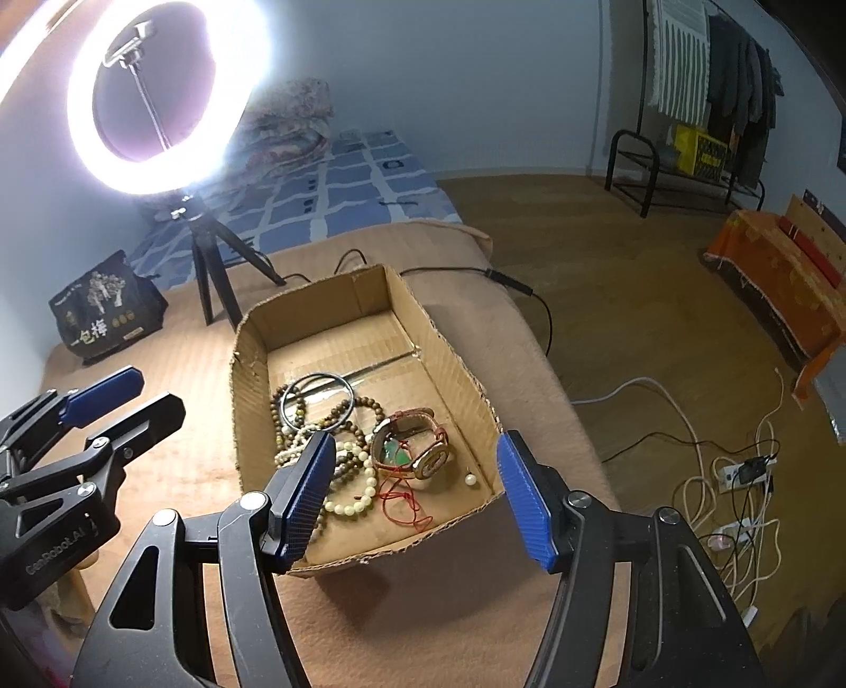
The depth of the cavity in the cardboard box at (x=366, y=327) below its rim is 5 cm.
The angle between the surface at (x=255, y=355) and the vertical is 9 degrees.
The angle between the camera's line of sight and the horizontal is 47 degrees.
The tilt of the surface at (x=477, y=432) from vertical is 10 degrees.
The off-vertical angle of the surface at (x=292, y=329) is 10 degrees.
